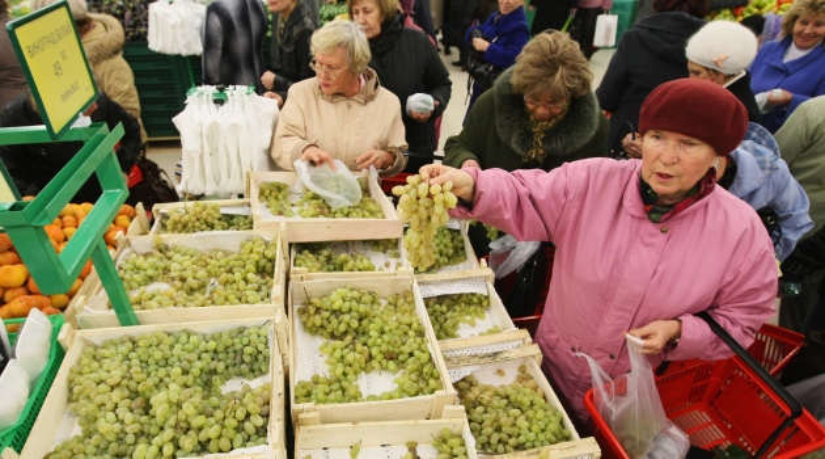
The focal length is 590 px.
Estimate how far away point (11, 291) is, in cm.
150.6
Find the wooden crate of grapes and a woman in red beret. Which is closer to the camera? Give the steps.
Wooden crate of grapes: at (195, 285), depth ≈ 152.8 cm
Woman in red beret: at (638, 241), depth ≈ 129.7 cm
Comparison: 129.7 < 152.8
Closer: woman in red beret
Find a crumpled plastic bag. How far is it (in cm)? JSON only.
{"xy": [330, 182], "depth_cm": 183.4}
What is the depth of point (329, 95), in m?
1.90
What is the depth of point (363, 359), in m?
1.41
